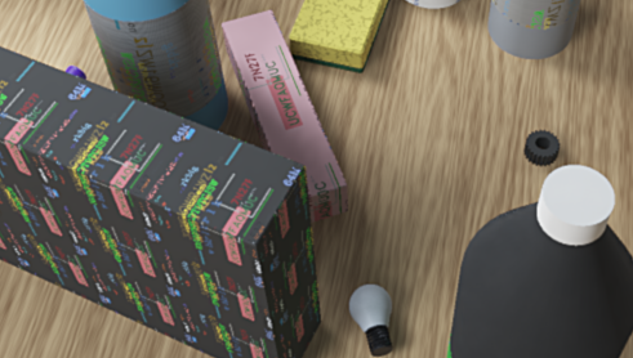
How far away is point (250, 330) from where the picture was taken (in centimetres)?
62.5

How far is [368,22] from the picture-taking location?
83.8 centimetres

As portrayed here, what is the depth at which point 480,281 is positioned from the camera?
1.489 ft

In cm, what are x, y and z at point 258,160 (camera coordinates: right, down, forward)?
(-3.2, -1.1, 54.9)

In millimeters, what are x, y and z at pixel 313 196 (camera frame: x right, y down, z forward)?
(-2, 13, 733)

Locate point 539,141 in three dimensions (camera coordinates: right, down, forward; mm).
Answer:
(182, -31, 785)

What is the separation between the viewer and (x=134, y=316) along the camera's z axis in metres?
0.71

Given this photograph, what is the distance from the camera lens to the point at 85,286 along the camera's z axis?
0.71 metres

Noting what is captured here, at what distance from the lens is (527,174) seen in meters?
0.78

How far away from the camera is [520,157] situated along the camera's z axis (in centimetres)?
78.7

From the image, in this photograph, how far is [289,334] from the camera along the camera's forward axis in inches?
25.46

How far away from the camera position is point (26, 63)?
1.958ft
